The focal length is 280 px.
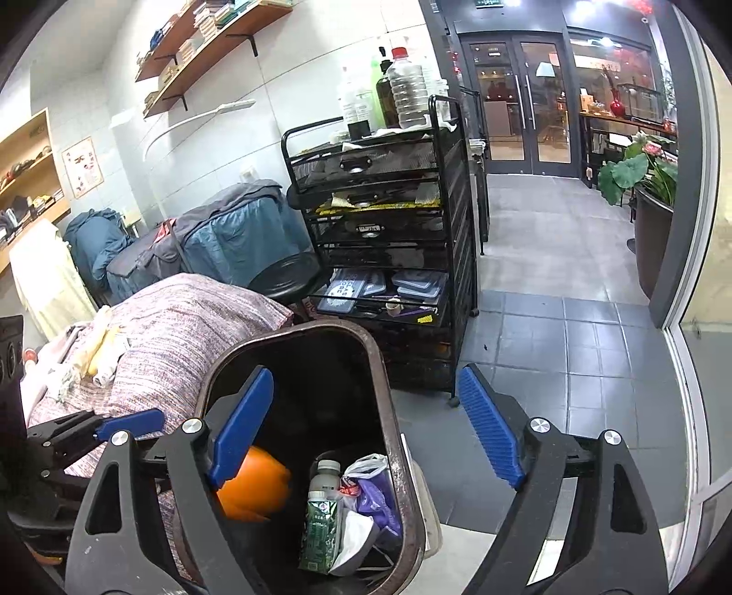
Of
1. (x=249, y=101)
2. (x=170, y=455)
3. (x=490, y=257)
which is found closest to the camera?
(x=170, y=455)

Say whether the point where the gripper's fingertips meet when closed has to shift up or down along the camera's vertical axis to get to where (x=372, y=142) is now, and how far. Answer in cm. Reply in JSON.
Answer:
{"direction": "up", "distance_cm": 32.4}

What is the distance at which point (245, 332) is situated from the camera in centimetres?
38.6

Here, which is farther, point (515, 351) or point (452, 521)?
point (515, 351)

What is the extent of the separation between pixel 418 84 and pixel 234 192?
2.941 ft

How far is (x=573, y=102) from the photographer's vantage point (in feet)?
7.142

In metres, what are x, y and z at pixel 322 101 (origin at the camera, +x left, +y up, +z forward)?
(0.175, 0.755, 0.894)

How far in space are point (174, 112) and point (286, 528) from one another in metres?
2.103

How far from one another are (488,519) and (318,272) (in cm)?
90.3

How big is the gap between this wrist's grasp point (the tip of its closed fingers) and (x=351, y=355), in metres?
0.195

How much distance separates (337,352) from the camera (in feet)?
1.076

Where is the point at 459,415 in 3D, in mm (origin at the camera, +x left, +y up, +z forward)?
(-303, -391, 834)

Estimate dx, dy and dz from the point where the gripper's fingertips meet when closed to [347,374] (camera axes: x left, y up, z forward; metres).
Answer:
(0.027, -0.061, 0.215)

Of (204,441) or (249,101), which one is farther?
(249,101)

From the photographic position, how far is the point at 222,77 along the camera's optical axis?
3.106 feet

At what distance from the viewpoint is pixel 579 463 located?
5.5cm

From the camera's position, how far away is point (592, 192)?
236.7cm

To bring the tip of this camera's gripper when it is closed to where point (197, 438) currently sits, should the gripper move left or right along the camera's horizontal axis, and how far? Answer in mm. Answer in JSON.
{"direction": "left", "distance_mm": 53}

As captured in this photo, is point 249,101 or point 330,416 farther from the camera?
point 249,101

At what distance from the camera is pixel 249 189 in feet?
3.425

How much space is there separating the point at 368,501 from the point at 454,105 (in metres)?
0.819

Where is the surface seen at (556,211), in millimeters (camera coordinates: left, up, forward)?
(-1759, 792, 2115)

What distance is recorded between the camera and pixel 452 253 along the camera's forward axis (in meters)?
0.560

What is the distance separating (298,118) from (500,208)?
2.063 m

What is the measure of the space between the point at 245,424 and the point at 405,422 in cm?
87.7

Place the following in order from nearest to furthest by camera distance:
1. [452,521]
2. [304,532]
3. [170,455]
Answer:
[170,455] → [304,532] → [452,521]

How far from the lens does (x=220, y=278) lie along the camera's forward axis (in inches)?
34.70
